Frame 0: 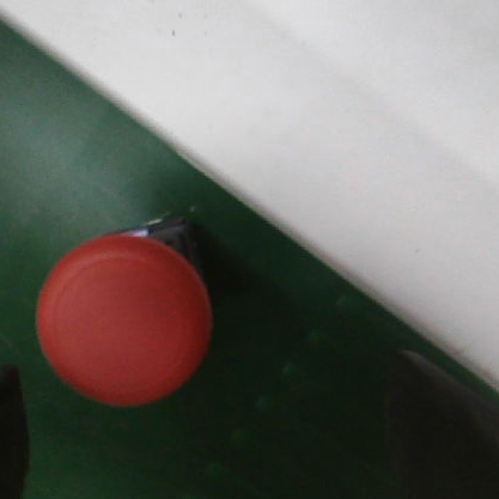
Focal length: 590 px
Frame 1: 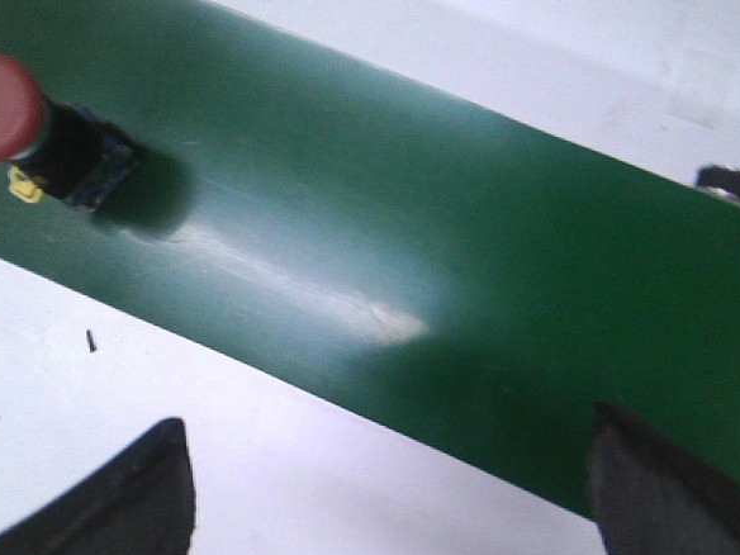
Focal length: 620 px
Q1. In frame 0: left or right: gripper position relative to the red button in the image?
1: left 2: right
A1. 2

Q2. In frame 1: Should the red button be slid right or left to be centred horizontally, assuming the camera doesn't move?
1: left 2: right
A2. 2

